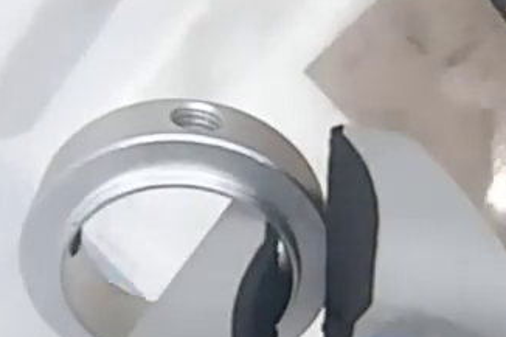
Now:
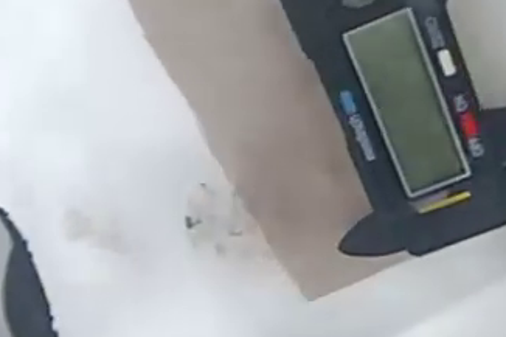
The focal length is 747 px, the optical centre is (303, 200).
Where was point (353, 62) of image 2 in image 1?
out of view
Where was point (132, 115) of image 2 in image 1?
out of view
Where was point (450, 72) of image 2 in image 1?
out of view
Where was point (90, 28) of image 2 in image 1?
out of view
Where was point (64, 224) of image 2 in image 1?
out of view
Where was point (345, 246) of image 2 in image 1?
out of view
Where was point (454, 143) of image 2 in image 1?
out of view
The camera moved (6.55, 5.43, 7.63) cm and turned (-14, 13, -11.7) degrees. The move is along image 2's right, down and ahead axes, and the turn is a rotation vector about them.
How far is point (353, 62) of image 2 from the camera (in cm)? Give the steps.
Match in image 1: out of view, so can't triangulate
Depth by eye: about 15.3 cm
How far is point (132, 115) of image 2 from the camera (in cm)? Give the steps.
Match in image 1: out of view, so can't triangulate
Depth by eye: about 17.7 cm
